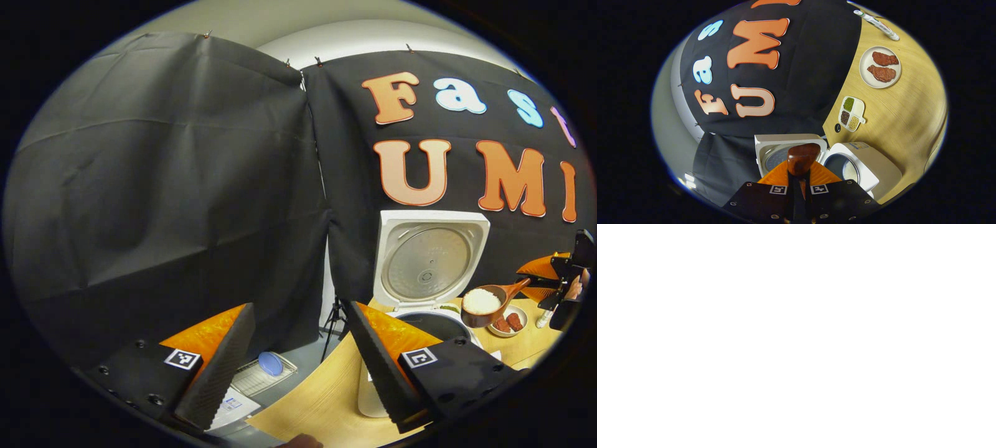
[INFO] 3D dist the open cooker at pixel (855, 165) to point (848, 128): 31 centimeters.
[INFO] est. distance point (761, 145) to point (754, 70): 49 centimeters.
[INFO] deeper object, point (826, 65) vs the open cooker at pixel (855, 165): Point (826, 65).
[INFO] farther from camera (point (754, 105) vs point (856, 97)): Point (754, 105).
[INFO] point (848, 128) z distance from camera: 47 centimeters.
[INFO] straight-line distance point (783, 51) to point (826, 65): 27 centimeters.
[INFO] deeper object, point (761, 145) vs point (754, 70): Point (754, 70).
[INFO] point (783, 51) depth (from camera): 43 centimeters.
